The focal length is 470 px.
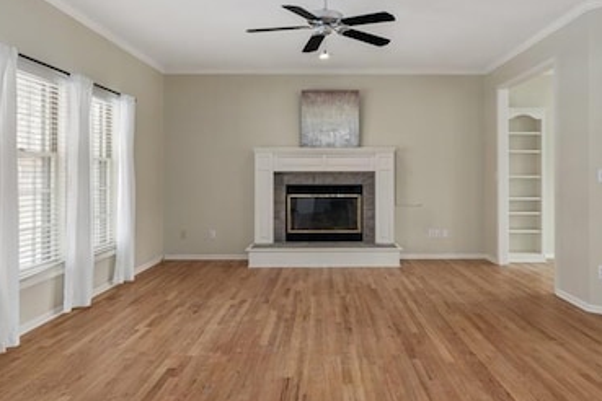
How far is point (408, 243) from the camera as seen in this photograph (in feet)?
23.5

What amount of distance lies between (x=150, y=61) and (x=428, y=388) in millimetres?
5686

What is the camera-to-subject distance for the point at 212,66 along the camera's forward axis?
270 inches

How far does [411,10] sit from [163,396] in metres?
3.85

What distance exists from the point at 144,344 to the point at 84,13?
10.7ft

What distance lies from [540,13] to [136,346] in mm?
4780

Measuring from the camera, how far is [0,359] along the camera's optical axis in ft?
11.5

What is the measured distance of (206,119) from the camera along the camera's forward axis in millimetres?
7221

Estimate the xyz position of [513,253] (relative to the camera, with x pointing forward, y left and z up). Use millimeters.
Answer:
(7022, -3300, -814)

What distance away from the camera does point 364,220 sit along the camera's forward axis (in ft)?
23.3

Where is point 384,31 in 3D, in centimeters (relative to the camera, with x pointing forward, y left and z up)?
(507, -94, 189)

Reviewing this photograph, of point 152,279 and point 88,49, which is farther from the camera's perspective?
point 152,279

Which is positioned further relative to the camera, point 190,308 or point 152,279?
point 152,279

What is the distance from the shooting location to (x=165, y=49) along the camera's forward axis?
19.9 feet

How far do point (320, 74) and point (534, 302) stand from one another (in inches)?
171

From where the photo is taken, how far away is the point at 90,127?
16.4 ft

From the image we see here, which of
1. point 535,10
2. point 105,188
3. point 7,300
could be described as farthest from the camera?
point 105,188

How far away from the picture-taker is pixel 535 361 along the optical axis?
317 centimetres

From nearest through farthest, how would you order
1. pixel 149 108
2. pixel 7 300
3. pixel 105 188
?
pixel 7 300, pixel 105 188, pixel 149 108

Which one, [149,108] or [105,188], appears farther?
[149,108]

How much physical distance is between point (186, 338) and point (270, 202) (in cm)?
341

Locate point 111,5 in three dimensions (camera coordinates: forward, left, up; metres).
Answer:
(4.48, 1.78, 1.86)

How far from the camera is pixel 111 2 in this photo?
4.39 metres
